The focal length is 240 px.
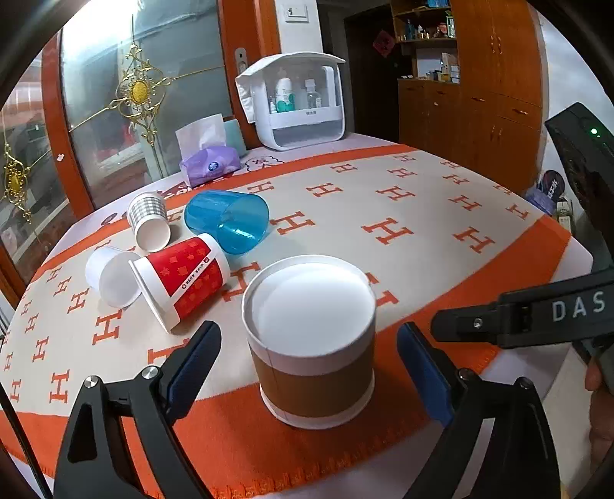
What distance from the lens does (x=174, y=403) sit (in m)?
0.061

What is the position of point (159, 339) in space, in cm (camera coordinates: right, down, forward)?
(-13.2, 7.1, 17.5)

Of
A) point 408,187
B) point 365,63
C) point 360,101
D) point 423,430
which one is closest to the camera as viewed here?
point 423,430

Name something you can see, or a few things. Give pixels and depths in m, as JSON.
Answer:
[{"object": "purple tissue pack", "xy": [209, 165], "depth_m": 0.482}, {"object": "brown-and-white paper cup", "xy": [313, 346], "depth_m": 0.075}, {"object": "white organizer box", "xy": [296, 100], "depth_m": 0.569}]

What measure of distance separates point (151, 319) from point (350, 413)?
198 millimetres

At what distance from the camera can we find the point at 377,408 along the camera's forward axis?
12.1 cm

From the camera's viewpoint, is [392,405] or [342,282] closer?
[342,282]

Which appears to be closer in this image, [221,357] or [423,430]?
[423,430]

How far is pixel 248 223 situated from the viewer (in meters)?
0.249

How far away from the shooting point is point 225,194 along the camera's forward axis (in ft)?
0.815

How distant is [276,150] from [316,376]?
691mm

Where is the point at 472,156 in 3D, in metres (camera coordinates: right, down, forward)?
(1.256, -0.790, 1.326)

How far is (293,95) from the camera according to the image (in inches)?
21.85

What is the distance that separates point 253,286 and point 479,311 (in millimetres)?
108

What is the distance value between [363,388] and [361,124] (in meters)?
3.454

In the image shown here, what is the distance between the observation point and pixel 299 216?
0.311 metres

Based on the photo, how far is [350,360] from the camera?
0.079 metres

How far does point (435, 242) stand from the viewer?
23.9cm
